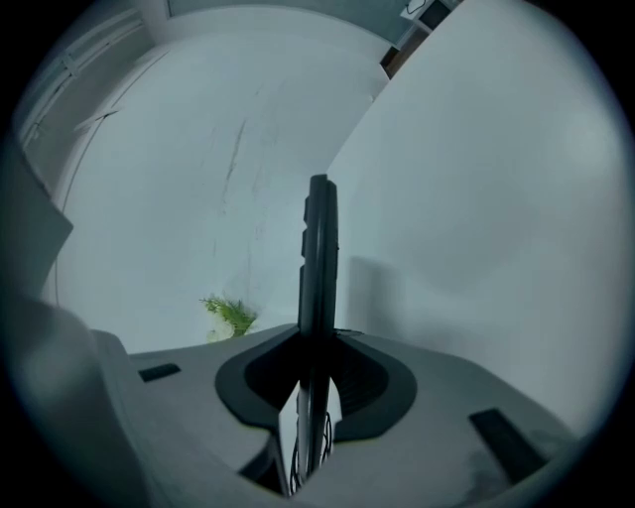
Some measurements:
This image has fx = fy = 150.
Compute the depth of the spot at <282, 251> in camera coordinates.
It's about 19.1 in away.

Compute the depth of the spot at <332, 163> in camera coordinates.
It's about 16.2 in away.

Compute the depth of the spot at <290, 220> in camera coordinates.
It's about 19.7 in away.

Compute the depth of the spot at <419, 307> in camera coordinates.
It's about 5.5 in away.

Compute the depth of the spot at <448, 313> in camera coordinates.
It's about 4.2 in away.

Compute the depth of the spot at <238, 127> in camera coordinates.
It's about 18.6 in away.

